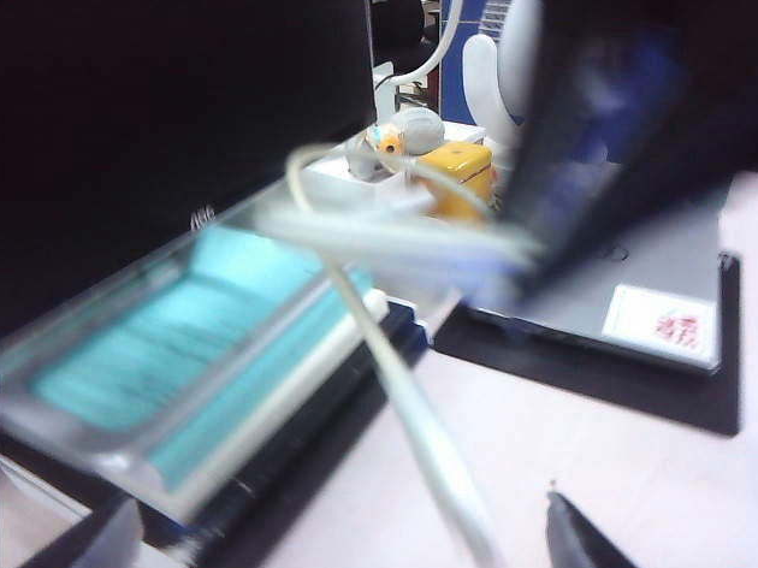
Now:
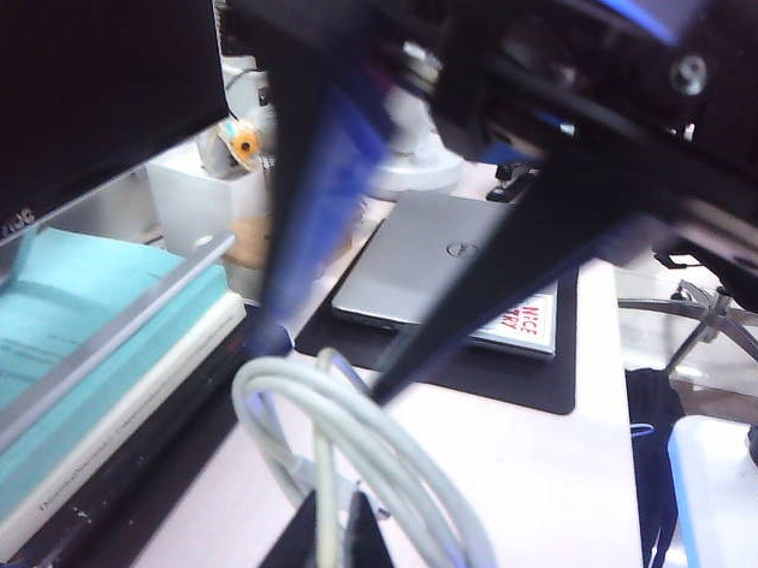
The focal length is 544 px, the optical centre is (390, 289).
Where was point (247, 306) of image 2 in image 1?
[390, 303]
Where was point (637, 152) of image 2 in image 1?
moved
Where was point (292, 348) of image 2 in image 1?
[428, 346]
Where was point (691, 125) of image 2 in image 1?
moved
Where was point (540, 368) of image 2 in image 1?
[700, 385]
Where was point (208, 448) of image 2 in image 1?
[353, 437]
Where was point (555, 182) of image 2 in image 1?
moved
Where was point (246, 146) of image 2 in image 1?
[390, 148]
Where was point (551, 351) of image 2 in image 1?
[712, 367]
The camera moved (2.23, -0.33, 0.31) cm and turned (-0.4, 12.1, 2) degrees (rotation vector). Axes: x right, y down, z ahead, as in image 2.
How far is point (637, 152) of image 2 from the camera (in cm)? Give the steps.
In image 1: it moved, so can't triangulate
Depth ≈ 10.0 cm
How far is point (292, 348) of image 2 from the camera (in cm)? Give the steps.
In image 1: (428, 346)
Lens distortion: small
With the camera's turn undone = (428, 346) rotated by (0.4, -12.1, -2) degrees = (315, 343)
Disparity in x = 315 − 292 = 23 px
Pixels from centre = 315 − 390 = -75 px
Depth = (focal length × move right − pixels from centre × move ahead) ÷ disparity = (544 × 2.23 − (-75) × 0.31) ÷ 23 = (1213.12 − (-23.25)) ÷ 23 = 1236.37 ÷ 23 = 53.8 cm
